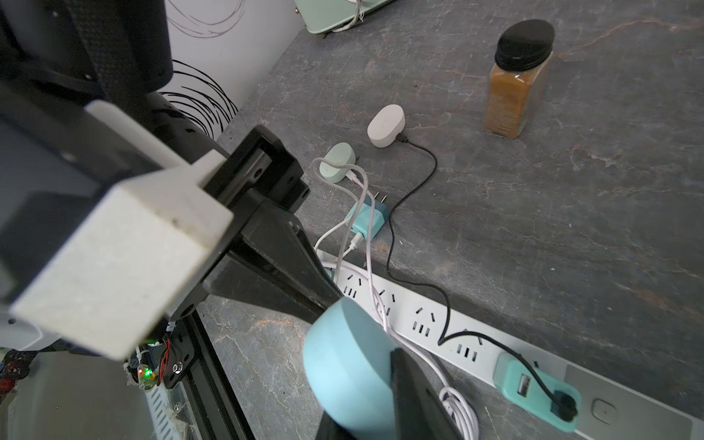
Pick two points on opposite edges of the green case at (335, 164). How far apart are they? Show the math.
Real size ≈ 6.7 cm
Opposite edges: (325, 179), (350, 145)
Apparent size = √((350 − 325)² + (179 − 145)²) = 42 px
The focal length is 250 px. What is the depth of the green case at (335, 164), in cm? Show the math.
Depth = focal length × real size ÷ apparent size = 250 × 6.7 ÷ 42 = 39.9 cm
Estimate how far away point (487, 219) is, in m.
0.320
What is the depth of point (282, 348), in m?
0.312
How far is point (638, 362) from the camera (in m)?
0.218
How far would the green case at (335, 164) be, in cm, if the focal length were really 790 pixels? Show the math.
Depth = focal length × real size ÷ apparent size = 790 × 6.7 ÷ 42 = 126.0 cm
